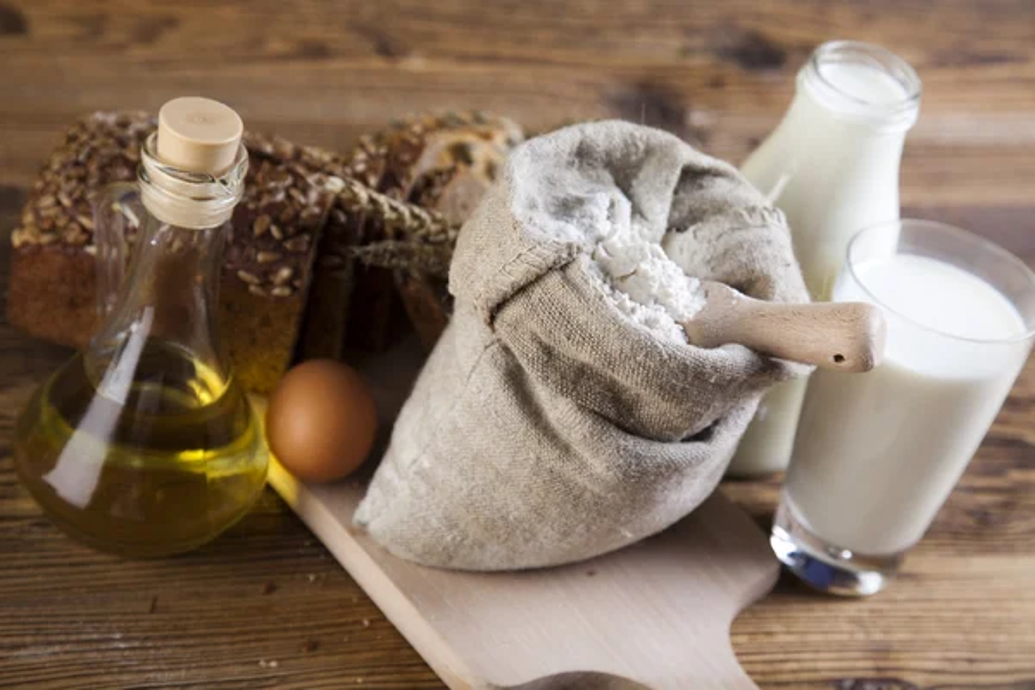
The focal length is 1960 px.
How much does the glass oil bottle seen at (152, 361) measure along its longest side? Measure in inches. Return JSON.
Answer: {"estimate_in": 7.2}
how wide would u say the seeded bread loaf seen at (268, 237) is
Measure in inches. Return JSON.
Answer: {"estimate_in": 4.2}
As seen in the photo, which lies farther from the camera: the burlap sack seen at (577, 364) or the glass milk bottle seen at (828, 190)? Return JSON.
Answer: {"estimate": "glass milk bottle"}
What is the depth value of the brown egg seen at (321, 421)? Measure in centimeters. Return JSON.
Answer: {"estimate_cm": 80.7}
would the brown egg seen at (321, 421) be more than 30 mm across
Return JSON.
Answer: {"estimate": true}
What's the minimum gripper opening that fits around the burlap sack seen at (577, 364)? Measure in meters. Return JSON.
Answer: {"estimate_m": 0.124}
